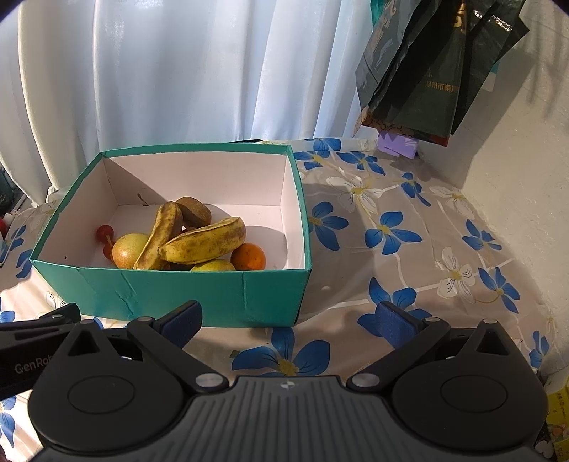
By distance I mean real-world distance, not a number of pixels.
Tell me how far it is between point (138, 188) and point (356, 221). Write numbers in words.
Answer: thirty-five centimetres
What's nearer the camera in this picture, the flowered cloth at (409, 231) or point (84, 349)?
Answer: point (84, 349)
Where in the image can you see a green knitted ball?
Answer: not in frame
The kiwi — depth? Write numbers in words.
Answer: thirty-four centimetres
Point (265, 207) closer than 65 centimetres to the lens? (Y/N)
Answer: Y
